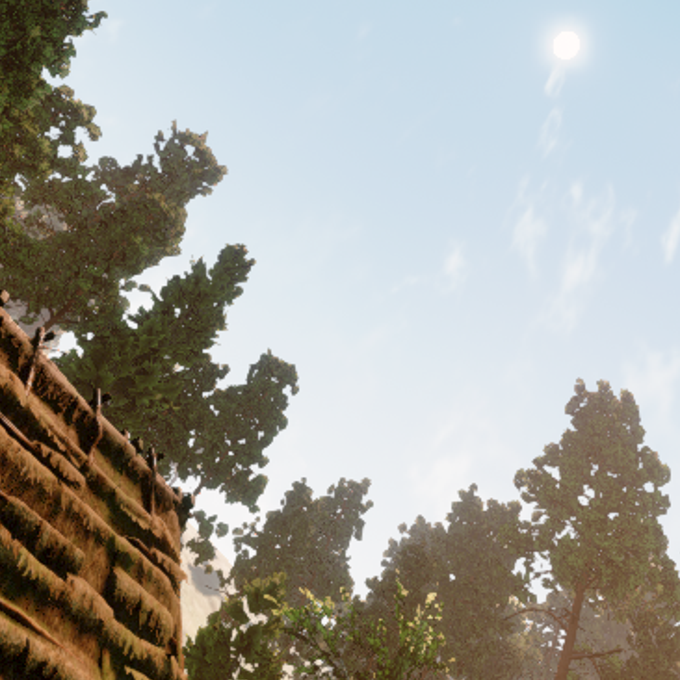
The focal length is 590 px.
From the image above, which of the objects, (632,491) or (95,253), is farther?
(632,491)

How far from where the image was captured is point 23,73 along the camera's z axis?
111 feet

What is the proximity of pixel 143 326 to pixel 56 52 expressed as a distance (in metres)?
21.2

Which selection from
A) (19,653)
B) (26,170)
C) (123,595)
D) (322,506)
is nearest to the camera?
(19,653)

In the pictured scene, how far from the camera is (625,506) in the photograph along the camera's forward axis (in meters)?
60.1

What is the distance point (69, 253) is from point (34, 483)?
4379 cm

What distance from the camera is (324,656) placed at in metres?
29.7

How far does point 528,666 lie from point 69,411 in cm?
7394

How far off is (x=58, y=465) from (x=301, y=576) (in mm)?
62459

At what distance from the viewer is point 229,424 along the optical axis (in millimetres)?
58220

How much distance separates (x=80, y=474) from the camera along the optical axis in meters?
10.9

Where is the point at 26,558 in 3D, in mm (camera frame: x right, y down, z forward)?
(-4047, 2835, 8876)

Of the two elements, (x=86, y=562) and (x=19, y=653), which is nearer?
(x=19, y=653)

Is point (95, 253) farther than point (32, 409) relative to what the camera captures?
Yes

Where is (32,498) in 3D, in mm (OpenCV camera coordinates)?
(-4379, 2253, 9680)

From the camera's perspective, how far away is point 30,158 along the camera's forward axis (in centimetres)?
4233

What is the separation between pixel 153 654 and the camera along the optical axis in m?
10.4

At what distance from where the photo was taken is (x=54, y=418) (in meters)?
11.4

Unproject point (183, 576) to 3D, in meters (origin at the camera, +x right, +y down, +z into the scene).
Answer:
(-2.92, 4.54, 12.61)

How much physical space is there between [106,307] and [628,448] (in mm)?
52344

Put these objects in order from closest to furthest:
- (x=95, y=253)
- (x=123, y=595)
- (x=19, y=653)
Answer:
(x=19, y=653) → (x=123, y=595) → (x=95, y=253)

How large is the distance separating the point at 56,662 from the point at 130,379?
1619 inches

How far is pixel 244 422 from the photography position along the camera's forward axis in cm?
5994
